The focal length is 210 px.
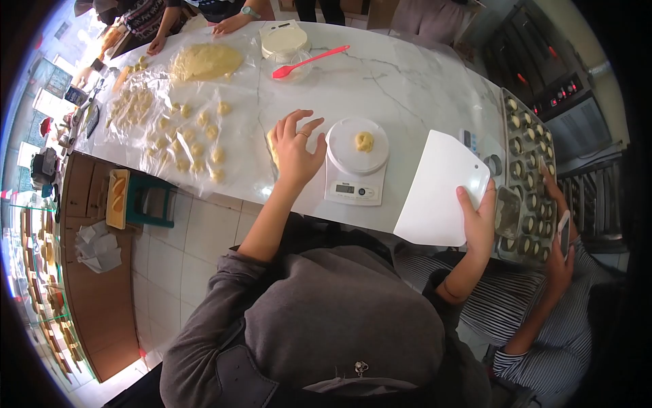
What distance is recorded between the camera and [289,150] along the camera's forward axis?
1.043 feet

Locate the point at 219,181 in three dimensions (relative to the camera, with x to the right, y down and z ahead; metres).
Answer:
(-0.216, -0.037, 0.420)

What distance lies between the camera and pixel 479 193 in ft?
0.83

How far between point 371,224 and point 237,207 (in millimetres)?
1023

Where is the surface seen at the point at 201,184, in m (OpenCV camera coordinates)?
(-0.266, -0.032, 0.422)

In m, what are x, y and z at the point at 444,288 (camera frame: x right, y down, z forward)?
(0.217, 0.154, 0.286)

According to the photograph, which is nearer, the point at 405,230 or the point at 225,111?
the point at 405,230

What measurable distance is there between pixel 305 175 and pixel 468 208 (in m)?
0.26

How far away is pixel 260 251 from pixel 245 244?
31mm

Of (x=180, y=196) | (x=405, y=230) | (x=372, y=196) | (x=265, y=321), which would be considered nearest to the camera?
(x=265, y=321)

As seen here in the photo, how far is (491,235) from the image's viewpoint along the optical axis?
0.729 ft

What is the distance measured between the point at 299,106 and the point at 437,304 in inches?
19.90

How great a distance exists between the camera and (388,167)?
449 mm

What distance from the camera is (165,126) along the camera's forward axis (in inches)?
17.22

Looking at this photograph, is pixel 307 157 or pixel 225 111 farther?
pixel 225 111

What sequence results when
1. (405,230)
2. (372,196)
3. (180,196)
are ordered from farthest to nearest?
(180,196) → (372,196) → (405,230)

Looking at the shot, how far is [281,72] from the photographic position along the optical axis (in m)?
0.44

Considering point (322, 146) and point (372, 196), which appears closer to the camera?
point (322, 146)

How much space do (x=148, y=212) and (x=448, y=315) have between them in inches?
70.07

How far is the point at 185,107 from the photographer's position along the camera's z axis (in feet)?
1.46

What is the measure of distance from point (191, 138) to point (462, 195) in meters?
0.58

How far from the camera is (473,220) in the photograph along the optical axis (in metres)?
0.24

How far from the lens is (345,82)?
46.6 centimetres
